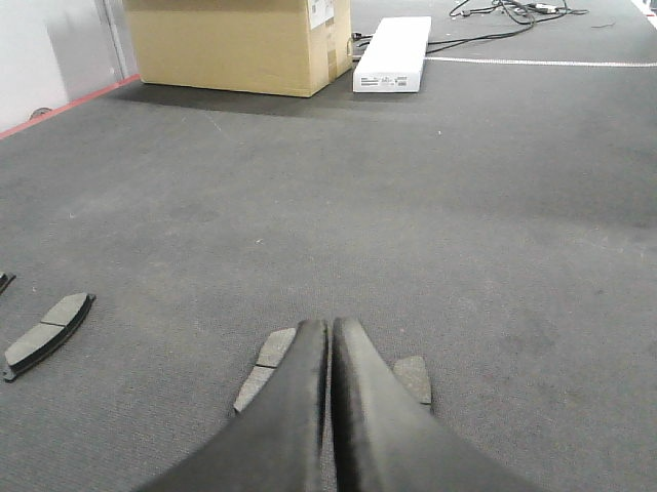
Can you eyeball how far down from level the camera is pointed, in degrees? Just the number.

34

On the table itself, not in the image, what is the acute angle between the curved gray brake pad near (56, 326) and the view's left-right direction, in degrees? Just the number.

68

